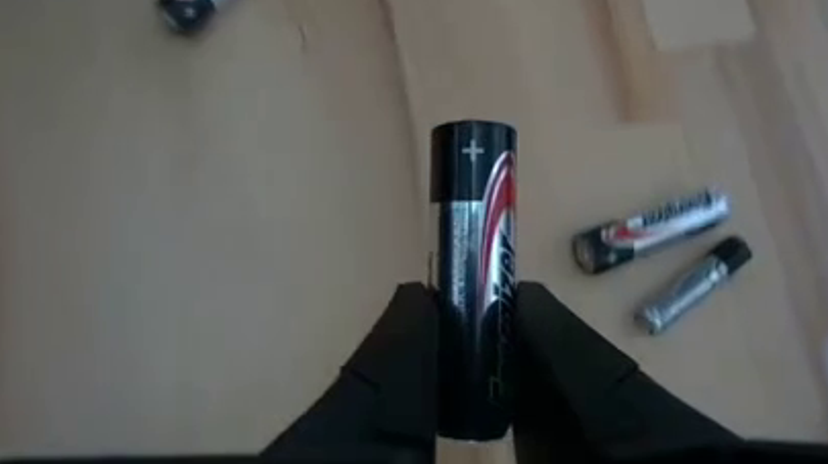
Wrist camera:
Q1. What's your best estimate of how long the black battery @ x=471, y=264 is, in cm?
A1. Around 4.4 cm long.

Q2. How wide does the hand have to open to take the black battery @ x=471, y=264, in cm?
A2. That'd be about 1.2 cm.

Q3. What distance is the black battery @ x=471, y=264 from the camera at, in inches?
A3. Looks like 3.7 in.

